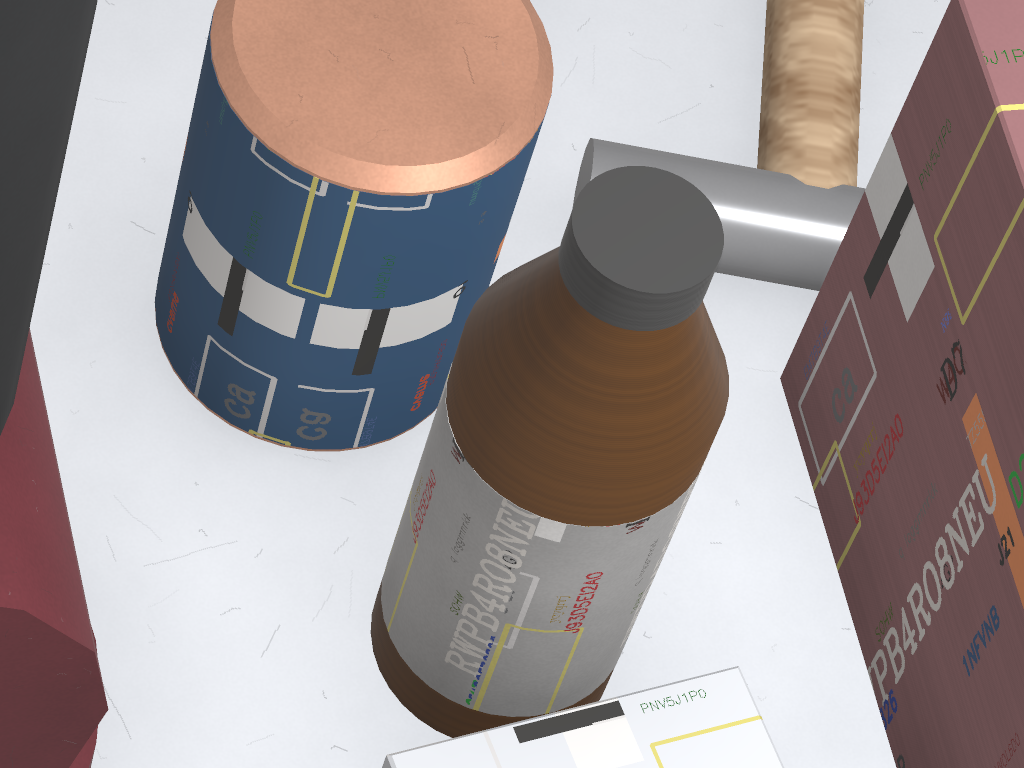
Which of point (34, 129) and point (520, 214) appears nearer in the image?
point (34, 129)

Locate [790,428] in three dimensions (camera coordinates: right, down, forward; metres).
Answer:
(0.066, 0.011, 0.942)

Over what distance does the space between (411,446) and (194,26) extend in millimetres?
128

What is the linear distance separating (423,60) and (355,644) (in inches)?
5.36

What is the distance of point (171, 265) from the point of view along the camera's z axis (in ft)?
2.94

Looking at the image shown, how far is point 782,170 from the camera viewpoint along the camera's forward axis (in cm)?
95.5

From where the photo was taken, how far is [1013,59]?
81.8 centimetres

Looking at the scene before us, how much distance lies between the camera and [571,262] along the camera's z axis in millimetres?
762

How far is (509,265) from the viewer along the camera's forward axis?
0.95m

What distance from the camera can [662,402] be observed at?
2.563 ft

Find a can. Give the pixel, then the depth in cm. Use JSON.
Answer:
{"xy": [344, 207], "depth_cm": 83.0}

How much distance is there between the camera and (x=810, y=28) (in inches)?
38.51

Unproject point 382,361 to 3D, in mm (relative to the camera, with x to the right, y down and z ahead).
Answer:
(-29, -5, 880)

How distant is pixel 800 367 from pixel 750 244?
0.03 metres

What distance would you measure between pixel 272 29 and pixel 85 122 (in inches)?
4.97

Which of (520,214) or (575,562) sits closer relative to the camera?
(575,562)

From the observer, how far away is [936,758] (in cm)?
87.2

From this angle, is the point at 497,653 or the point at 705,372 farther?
the point at 497,653
